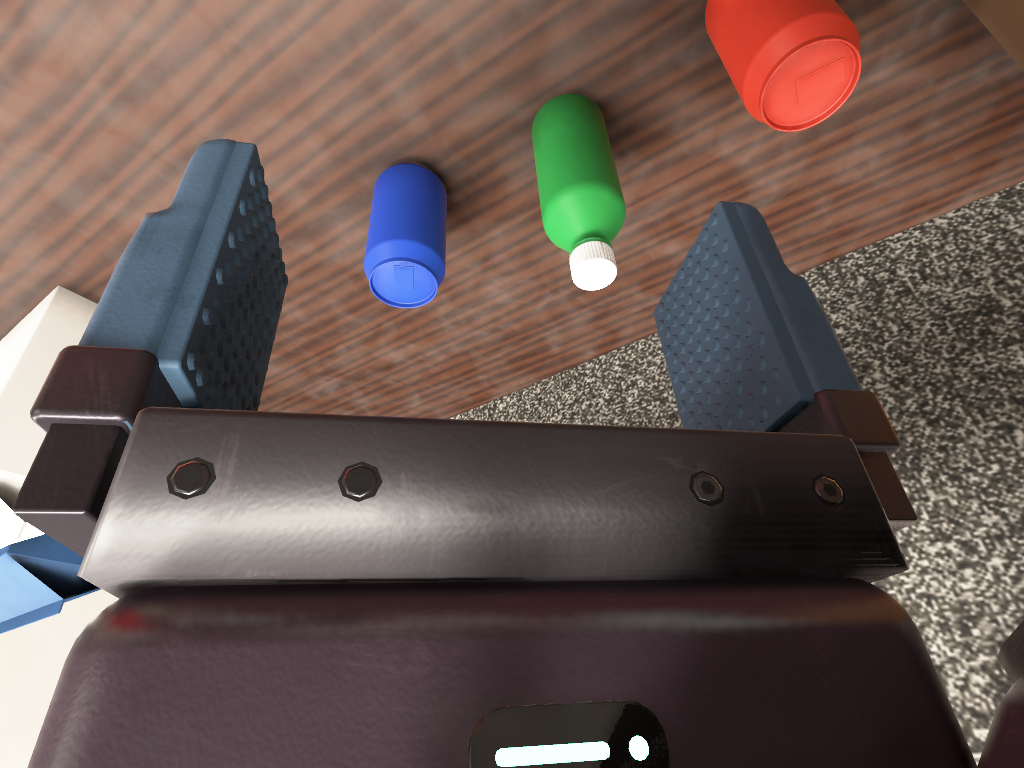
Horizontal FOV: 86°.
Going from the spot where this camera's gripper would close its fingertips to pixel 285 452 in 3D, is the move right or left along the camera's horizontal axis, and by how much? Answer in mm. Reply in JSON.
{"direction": "left", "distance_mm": 21}

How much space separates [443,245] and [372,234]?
0.172 feet

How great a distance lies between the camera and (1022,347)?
1168mm

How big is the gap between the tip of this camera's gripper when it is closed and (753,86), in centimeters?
25.5

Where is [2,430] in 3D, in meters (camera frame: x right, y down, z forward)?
(-0.428, 0.039, 0.459)

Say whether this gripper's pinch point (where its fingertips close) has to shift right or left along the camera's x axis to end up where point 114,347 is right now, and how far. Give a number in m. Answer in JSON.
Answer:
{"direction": "left", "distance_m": 0.049}

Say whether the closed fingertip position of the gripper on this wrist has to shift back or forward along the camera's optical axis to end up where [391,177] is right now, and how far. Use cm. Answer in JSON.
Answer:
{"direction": "forward", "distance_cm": 29.8}

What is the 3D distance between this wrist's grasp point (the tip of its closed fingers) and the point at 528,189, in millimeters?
371

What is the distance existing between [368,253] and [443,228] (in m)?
0.064

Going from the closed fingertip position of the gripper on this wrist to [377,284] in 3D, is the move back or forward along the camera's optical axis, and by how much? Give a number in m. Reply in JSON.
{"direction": "forward", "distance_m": 0.275}

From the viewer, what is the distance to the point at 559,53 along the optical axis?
0.380m

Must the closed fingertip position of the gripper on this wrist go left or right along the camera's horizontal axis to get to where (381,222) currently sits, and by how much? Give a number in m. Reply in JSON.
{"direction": "left", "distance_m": 0.091}

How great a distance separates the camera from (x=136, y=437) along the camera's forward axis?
61mm

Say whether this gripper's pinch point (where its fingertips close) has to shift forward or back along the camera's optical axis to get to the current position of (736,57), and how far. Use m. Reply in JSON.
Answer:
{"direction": "forward", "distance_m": 0.183}

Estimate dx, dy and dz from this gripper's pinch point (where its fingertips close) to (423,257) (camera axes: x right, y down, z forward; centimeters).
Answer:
(-5.8, -5.7, 26.1)

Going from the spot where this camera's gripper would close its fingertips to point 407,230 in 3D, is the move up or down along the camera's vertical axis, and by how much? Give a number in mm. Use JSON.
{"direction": "up", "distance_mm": 77}

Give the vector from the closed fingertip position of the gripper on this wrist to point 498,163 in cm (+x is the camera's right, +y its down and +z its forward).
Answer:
(-0.6, -14.9, 32.2)

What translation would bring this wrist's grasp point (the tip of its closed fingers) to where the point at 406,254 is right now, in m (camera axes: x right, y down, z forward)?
(-0.069, -0.058, 0.256)

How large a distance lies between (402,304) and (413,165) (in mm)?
112

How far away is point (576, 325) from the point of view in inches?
24.86
